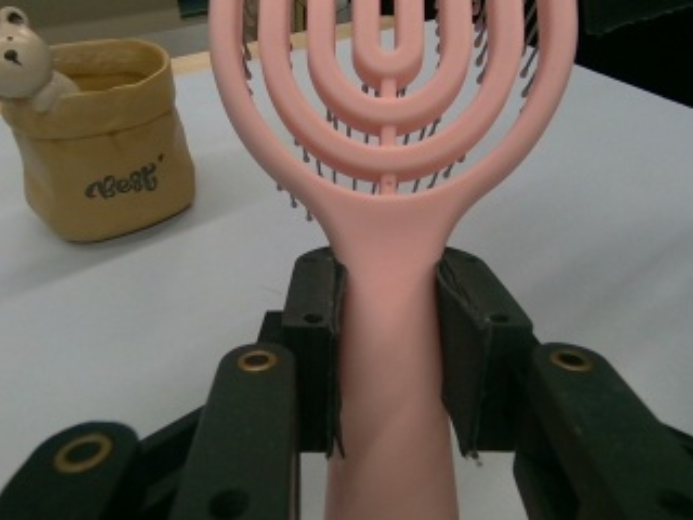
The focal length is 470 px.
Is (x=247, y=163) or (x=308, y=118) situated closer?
(x=308, y=118)

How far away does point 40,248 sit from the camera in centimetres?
23.6

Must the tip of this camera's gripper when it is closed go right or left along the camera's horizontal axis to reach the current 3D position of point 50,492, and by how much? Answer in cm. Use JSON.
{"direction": "left", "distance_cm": 3.9}

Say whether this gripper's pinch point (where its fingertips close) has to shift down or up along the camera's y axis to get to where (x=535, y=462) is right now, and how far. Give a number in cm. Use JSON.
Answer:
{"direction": "down", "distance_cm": 2.2}

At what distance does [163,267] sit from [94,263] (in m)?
0.035

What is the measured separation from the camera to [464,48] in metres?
0.083

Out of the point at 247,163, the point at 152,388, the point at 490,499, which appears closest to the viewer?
the point at 490,499

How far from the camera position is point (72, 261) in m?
0.230

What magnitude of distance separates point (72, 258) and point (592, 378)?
0.787ft

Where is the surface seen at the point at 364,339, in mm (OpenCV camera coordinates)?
(3, 14, 82)

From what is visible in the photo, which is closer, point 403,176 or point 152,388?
point 403,176

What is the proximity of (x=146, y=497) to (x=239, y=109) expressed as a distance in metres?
0.062

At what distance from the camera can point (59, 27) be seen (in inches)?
47.60

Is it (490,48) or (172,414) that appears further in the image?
(172,414)

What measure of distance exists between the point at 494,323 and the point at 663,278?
8.47 inches

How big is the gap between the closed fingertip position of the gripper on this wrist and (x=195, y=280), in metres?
0.136

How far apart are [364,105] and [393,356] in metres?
0.044

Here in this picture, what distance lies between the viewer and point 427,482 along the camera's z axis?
0.253 ft

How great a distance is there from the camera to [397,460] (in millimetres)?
78

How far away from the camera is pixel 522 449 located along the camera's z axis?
7.2 centimetres

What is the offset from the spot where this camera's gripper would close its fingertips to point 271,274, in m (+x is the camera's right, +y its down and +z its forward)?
(-0.044, -0.001, 0.115)

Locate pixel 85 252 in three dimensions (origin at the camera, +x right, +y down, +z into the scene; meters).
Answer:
(-0.133, -0.004, 0.235)

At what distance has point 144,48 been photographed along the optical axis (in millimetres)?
235

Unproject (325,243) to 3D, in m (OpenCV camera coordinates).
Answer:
(-0.011, -0.008, 0.247)

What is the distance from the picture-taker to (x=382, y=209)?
0.085 meters

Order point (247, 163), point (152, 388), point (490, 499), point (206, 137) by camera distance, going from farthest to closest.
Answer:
point (206, 137) → point (247, 163) → point (152, 388) → point (490, 499)

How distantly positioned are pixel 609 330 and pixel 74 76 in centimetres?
29.0
